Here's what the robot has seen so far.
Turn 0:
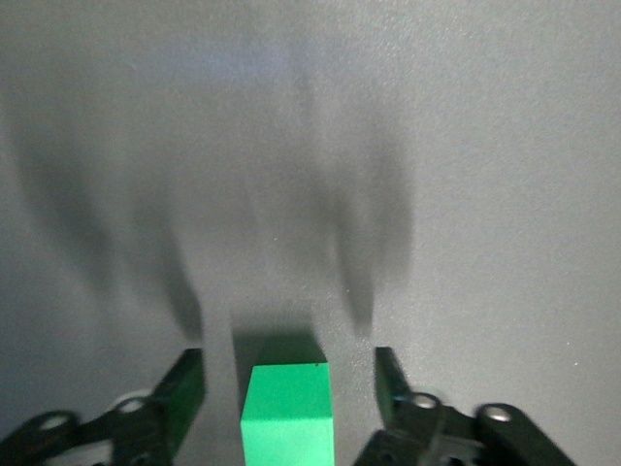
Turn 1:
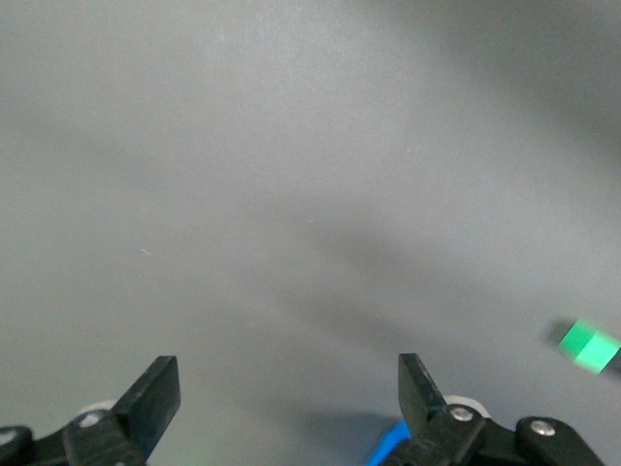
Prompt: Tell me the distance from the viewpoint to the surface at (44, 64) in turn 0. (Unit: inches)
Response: 5.3 in or so.

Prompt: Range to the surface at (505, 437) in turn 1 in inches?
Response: Roughly 4.0 in.

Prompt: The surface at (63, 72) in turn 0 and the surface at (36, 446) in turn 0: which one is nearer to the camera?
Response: The surface at (36, 446) in turn 0, by the look of it.

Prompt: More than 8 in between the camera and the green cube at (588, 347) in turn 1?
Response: Yep.

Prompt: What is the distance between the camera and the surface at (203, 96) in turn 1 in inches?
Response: Roughly 16.3 in from the viewpoint.

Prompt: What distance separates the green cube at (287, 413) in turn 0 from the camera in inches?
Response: 5.7 in from the camera.

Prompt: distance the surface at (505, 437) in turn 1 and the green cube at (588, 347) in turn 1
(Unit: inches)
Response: I'd say 18.1 in.

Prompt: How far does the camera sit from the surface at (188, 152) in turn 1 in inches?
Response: Maybe 16.9 in.

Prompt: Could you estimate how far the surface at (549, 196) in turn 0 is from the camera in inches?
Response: Around 6.1 in.

